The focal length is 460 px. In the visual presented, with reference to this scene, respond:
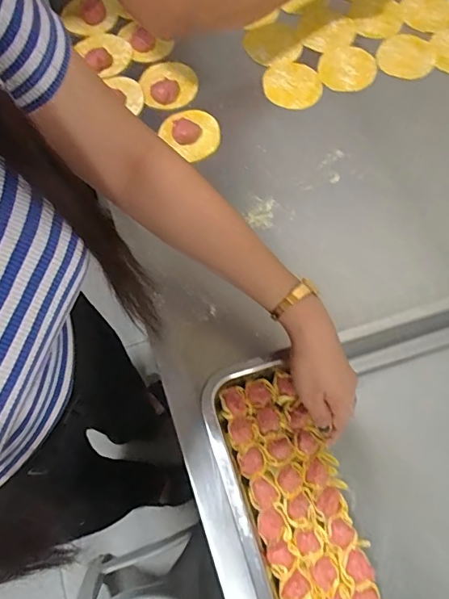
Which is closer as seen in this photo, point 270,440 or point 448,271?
point 270,440

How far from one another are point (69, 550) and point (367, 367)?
96.1 cm

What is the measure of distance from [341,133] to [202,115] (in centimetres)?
19.5

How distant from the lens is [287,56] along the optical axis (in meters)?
0.674

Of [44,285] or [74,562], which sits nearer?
[44,285]

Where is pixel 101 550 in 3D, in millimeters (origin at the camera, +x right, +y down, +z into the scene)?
(-305, 623, 1134)

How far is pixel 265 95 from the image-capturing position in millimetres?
655

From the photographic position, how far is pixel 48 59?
0.917ft

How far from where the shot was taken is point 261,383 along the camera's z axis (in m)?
0.491

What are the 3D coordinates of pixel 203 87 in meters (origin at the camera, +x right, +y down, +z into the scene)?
(-0.030, -0.307, 0.662)

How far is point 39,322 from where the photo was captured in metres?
0.243

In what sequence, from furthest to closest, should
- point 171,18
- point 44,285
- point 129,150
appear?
point 171,18 → point 129,150 → point 44,285

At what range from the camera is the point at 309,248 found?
0.587m

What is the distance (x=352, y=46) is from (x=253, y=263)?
1.523ft

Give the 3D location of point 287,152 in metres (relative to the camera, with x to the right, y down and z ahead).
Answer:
(0.084, -0.197, 0.616)

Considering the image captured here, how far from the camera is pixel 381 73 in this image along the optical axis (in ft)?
2.171

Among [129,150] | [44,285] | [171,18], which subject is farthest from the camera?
[171,18]

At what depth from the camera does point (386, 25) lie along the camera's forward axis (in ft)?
2.254

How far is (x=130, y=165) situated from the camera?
37.8 centimetres

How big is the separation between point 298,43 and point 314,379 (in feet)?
1.718

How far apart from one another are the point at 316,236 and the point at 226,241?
22.6 centimetres

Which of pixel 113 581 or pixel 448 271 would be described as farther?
pixel 113 581

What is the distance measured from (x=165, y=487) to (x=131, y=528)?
13.8cm
